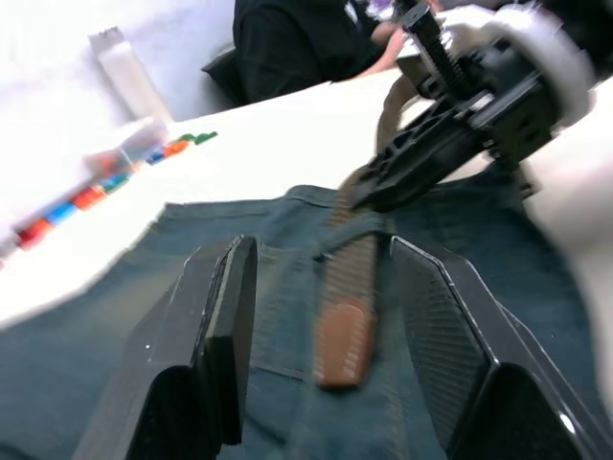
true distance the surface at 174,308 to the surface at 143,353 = 9 mm
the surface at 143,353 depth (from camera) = 57 mm
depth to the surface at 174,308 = 64 mm
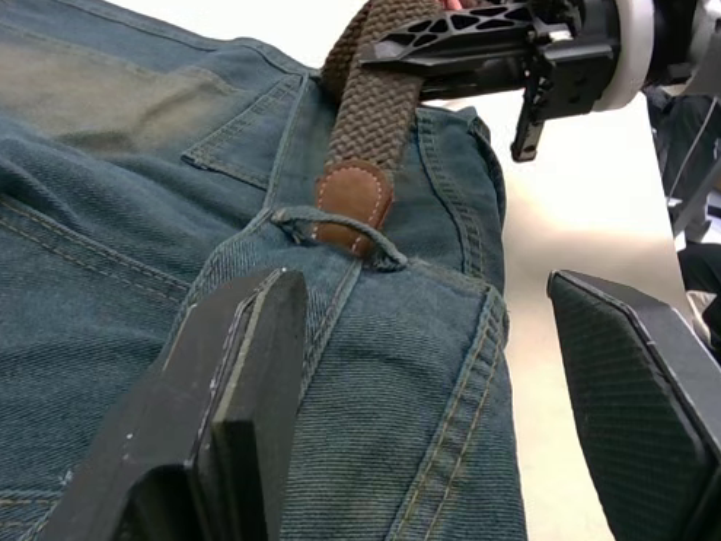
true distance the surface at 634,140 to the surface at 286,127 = 319 mm
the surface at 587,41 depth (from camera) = 239 mm
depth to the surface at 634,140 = 478 mm
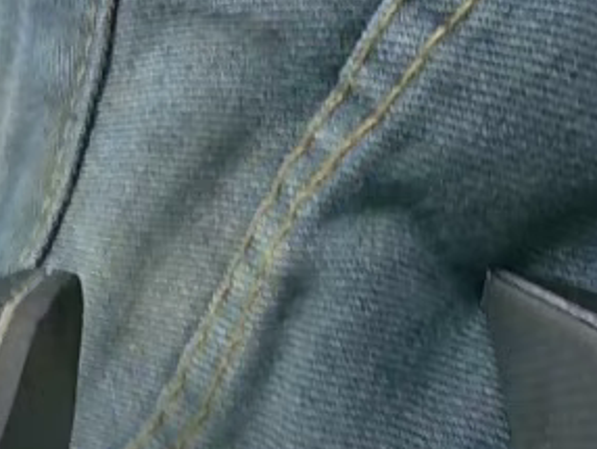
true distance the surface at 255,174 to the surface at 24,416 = 51 mm
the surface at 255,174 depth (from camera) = 108 mm
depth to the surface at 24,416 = 65 mm
